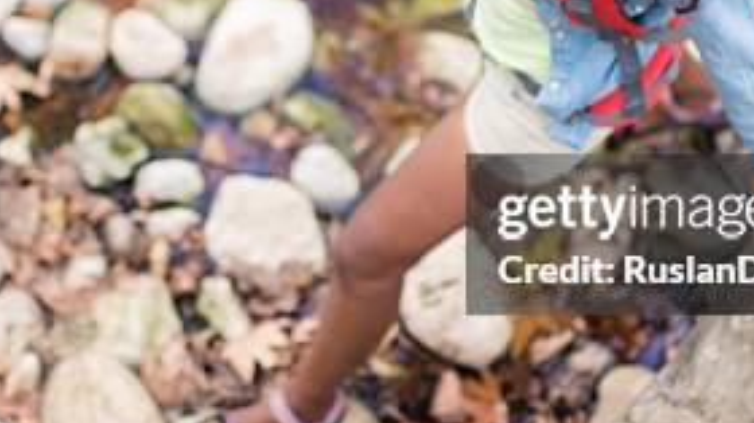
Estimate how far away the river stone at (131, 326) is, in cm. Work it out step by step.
Edges: (137, 275), (137, 367)
Actual size: about 25.3 cm
Apparent size = 367 - 275 = 92 px
Focal length: about 1380 px
Distance from the camera = focal length * actual size / apparent size = 1380 * 25.3 / 92 = 379.5 cm
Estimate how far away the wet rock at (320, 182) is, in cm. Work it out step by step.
Edges: (299, 149), (351, 206)
Actual size: about 22.1 cm
Apparent size = sqrt((351 - 299)^2 + (206 - 149)^2) = 77 px
Distance from the camera = focal length * actual size / apparent size = 1380 * 22.1 / 77 = 396.1 cm
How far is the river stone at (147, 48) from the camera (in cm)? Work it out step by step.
Edges: (107, 45), (187, 45)
Actual size: about 23.4 cm
Apparent size = 187 - 107 = 80 px
Distance from the camera = focal length * actual size / apparent size = 1380 * 23.4 / 80 = 403.6 cm
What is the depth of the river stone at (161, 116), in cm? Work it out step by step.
Edges: (113, 112), (193, 112)
Actual size: about 23.0 cm
Apparent size = 193 - 113 = 80 px
Distance from the camera = focal length * actual size / apparent size = 1380 * 23.0 / 80 = 396.8 cm
